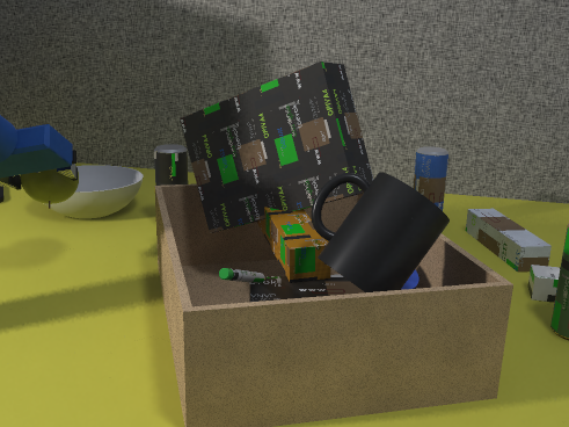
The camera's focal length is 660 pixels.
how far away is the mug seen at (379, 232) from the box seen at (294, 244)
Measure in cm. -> 12.3
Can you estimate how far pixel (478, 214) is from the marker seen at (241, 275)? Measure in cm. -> 58.3
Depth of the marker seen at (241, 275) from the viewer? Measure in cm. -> 63.2
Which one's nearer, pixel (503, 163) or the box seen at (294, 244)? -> box seen at (294, 244)
